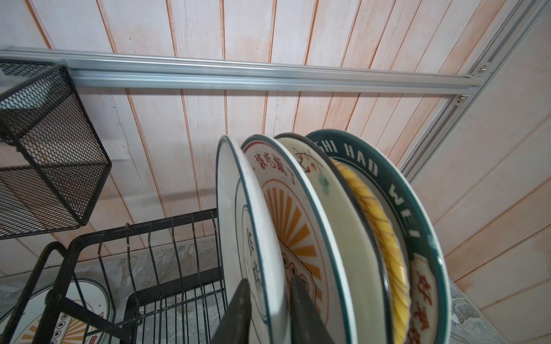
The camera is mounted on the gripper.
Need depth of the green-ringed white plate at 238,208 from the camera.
183 mm
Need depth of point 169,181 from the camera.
397 mm
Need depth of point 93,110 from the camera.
285 mm
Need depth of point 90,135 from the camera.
250 mm
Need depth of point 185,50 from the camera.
277 mm
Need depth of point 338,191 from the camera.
102 mm
